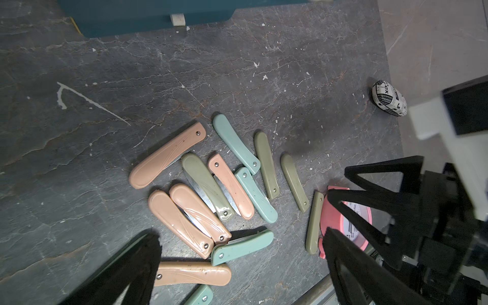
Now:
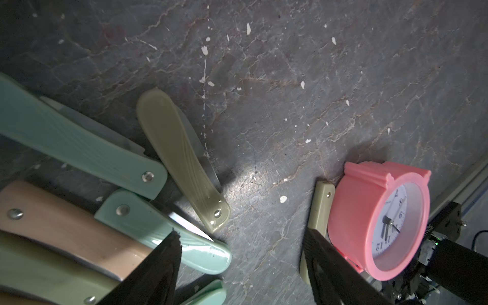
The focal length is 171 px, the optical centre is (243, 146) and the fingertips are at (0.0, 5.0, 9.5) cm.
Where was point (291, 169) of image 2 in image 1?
[303, 180]
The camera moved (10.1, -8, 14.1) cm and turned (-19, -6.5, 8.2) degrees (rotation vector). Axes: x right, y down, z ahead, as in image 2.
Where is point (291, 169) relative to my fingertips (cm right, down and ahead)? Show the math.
Match in image 1: (303, 180)
Lens distortion: small
Without the rotation = (303, 180) rotated by (19, 6.5, -8.2) degrees = (326, 112)
Parallax in y = 112 - 169 = -57 px
Pixels from centre = 112 - 146 = -34 px
Depth = (focal length * move down - pixels from centre * move ahead) / parallax = (171 * (-8) - (-34) * 14.1) / (-57) = (-1368 - (-479.4)) / (-57) = -888.6 / (-57) = 15.6 cm
Right of the camera = (x - centre x) * depth / focal length = (291 - 243) * 15.6 / 171 = 4.4 cm
Down from the camera = (y - centre y) * depth / focal length = (169 - 146) * 15.6 / 171 = 2.1 cm
From the fingertips = (right, down, depth) - fingertips = (4.4, 2.1, 15.6) - (0.0, 5.0, 9.5) = (4.4, -2.9, 6.1) cm
Is that point where the fingertips would close? no
